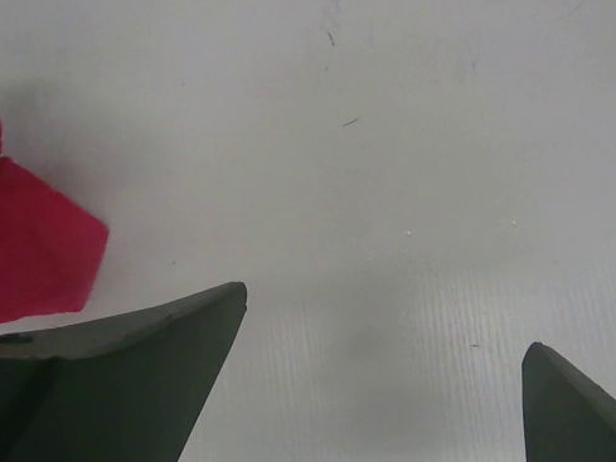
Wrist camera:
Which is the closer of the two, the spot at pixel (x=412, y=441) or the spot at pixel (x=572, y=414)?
spot at pixel (x=572, y=414)
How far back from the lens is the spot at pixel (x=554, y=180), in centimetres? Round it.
32
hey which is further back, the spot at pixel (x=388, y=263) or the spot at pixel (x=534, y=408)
spot at pixel (x=388, y=263)
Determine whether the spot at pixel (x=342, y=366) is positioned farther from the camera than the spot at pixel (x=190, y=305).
Yes.
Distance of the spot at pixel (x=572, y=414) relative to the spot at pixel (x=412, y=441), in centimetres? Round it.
22
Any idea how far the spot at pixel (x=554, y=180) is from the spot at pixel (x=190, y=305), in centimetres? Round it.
28
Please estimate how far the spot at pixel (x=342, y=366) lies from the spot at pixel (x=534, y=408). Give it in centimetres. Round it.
20
